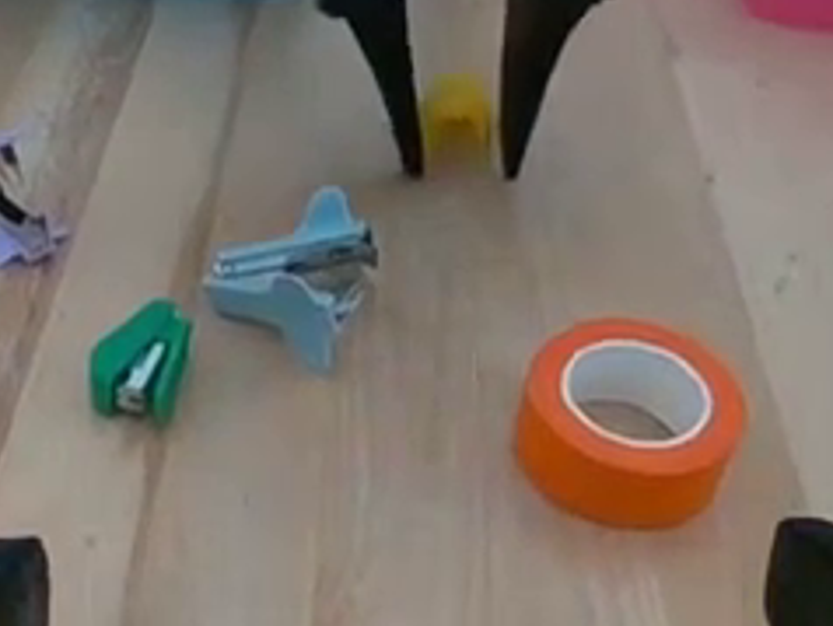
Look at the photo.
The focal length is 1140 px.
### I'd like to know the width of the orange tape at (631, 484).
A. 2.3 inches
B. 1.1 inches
A

